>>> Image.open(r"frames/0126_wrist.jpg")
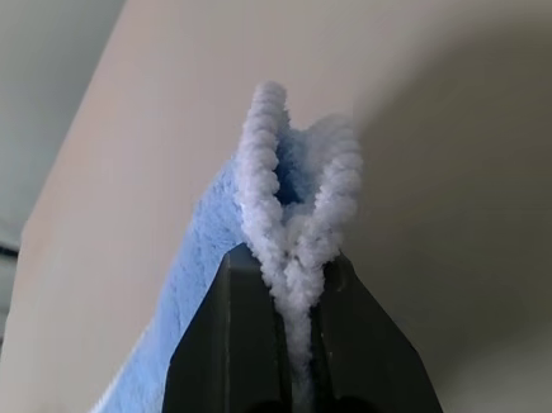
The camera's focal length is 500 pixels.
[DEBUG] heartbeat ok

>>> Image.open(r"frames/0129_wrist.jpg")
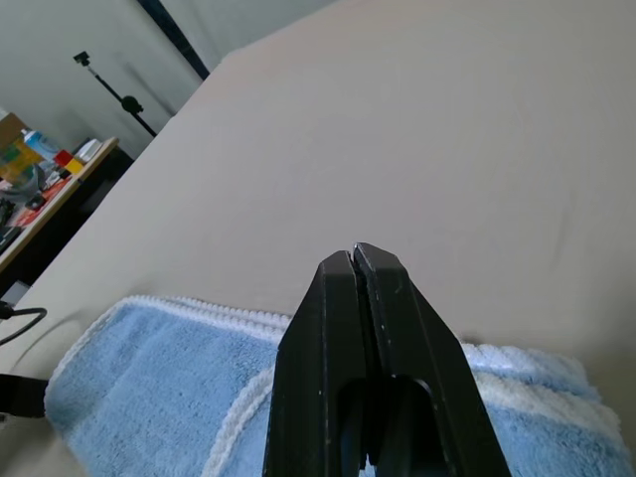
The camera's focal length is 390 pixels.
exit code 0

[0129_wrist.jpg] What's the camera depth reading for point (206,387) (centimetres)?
Point (206,387) sits about 22.0cm away.
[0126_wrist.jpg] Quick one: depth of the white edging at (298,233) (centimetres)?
7.4cm from the camera.
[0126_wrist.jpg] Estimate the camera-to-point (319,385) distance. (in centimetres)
It's 6.2cm away.
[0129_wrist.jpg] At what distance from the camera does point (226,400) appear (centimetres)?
Roughly 20.5cm from the viewpoint.
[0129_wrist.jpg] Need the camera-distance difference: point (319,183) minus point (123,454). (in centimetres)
Around 6.7cm, I think.
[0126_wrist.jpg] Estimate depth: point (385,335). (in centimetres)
6.6cm or so.
